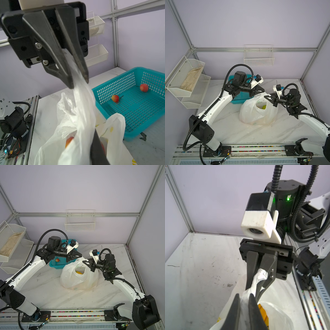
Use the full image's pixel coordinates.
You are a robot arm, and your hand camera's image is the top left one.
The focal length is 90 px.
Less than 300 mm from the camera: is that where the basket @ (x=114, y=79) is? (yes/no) no
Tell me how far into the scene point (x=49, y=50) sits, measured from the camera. 80 mm, roughly.
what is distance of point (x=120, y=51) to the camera 751 mm from the camera.
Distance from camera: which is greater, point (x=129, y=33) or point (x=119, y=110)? I think point (x=129, y=33).
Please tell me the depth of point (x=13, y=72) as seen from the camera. The camera is 655 mm from point (x=13, y=72).
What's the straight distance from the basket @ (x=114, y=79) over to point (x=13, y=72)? The distance is about 664 mm.
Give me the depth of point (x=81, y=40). The camera is 143 mm from point (x=81, y=40).
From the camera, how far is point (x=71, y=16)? Around 95 mm.
